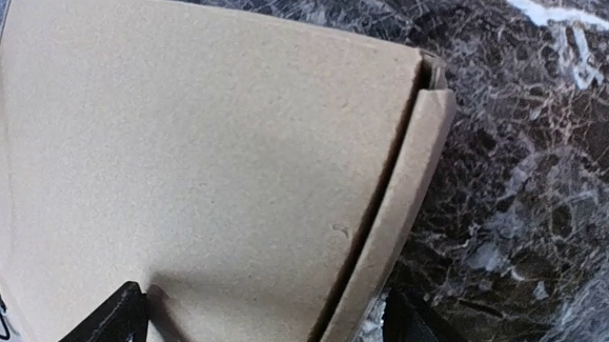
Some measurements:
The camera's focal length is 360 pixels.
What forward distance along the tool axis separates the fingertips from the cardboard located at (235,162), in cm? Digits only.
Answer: 0.7
